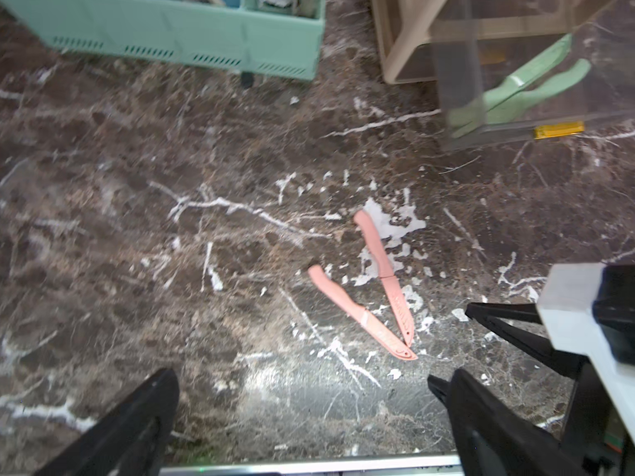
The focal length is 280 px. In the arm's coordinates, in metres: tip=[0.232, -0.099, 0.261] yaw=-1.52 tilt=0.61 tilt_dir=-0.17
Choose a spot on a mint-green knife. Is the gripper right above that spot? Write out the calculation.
Mint-green knife: pixel (549, 58)
Spot straight below the gripper: (278, 297)
Offset right in the image ≈ 0.288 m
Offset up in the image ≈ 0.247 m
Image right, in the arm's axes = (cos(yaw), sin(yaw)) = (cos(-1.52), sin(-1.52)) = (0.051, -0.999)
Image up, in the arm's axes = (-sin(yaw), cos(yaw)) = (0.999, 0.051)
Move = offset right × image right + offset up × image up = 0.288 × (0.051, -0.999) + 0.247 × (0.999, 0.051) = (0.261, -0.275) m
Goal = tip + move = (0.232, -0.099) + (0.261, -0.275) = (0.493, -0.374) m
Length of the move = √(0.261² + (-0.275)²) = 0.379 m
Lined up (within 0.02 m)? 0.379 ≥ 0.02, so no
